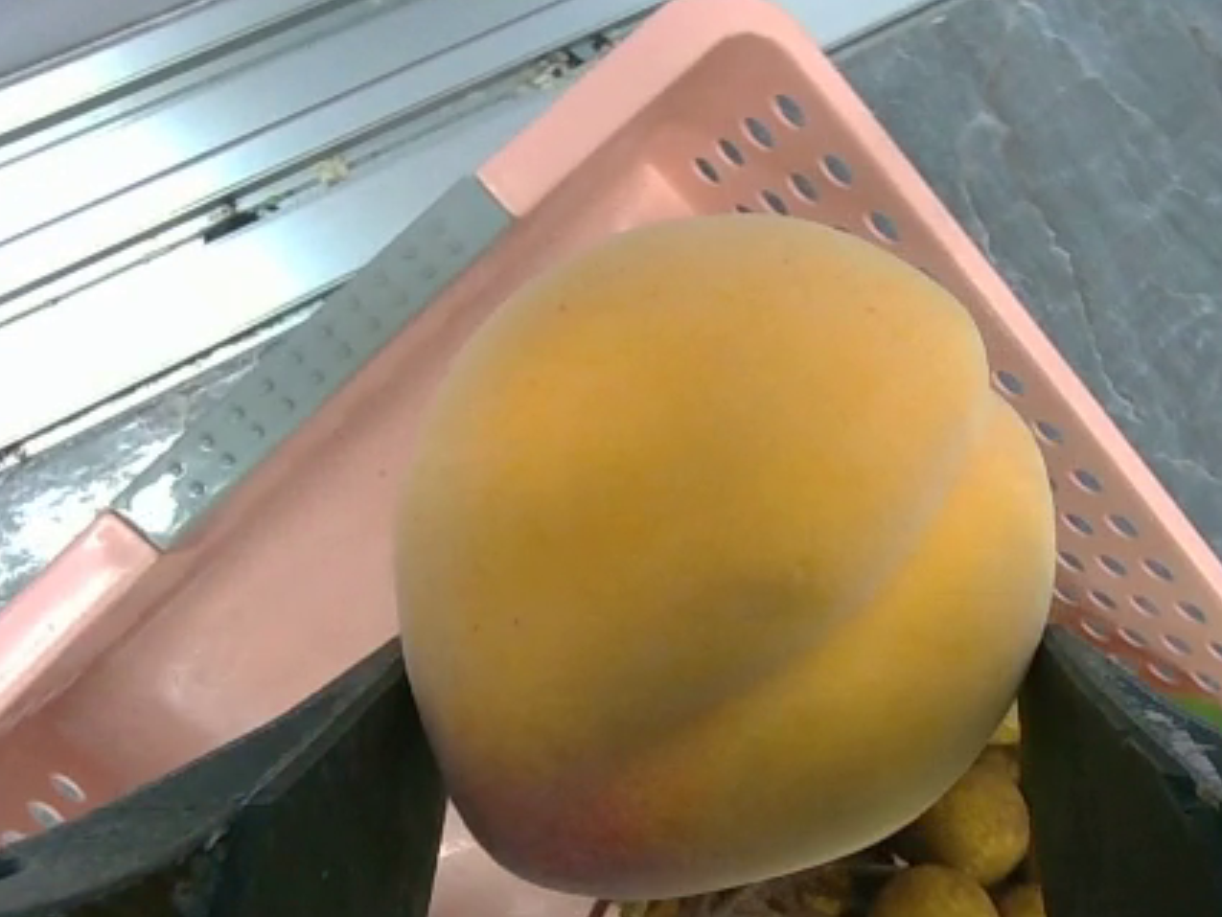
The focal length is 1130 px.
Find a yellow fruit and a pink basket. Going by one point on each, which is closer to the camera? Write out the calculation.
Yellow fruit: at (726, 521), depth ≈ 10.3 cm
Pink basket: at (139, 653), depth ≈ 24.7 cm
Comparison: 10.3 < 24.7
Closer: yellow fruit
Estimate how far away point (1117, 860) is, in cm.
10.8
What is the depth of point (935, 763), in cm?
11.7
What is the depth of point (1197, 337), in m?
0.348
